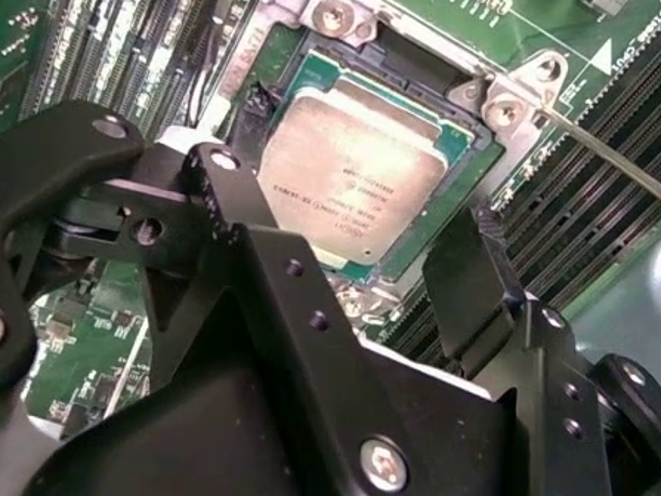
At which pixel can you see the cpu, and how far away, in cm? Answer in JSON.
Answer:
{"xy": [355, 194], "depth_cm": 14.6}

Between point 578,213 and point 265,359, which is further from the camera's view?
point 578,213

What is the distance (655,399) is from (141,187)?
10.1 centimetres

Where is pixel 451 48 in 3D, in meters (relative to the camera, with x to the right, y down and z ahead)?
(0.027, -0.045, 0.129)

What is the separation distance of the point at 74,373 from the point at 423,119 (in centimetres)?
14.5

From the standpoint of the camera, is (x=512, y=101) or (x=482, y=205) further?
(x=482, y=205)

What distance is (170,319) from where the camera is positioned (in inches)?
4.25

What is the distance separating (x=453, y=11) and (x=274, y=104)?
4.5 cm

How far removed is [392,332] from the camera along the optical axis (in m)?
0.19

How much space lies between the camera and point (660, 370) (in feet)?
0.51

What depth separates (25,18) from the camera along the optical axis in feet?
0.36

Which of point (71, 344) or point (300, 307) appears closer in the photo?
point (300, 307)

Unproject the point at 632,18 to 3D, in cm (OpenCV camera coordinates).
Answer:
(6.8, -5.1, 12.8)

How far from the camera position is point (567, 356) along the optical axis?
0.358ft

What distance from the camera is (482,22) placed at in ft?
0.42

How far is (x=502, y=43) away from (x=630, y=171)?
1.64 inches

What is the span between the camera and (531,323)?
0.11 meters

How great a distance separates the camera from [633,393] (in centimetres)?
10.8
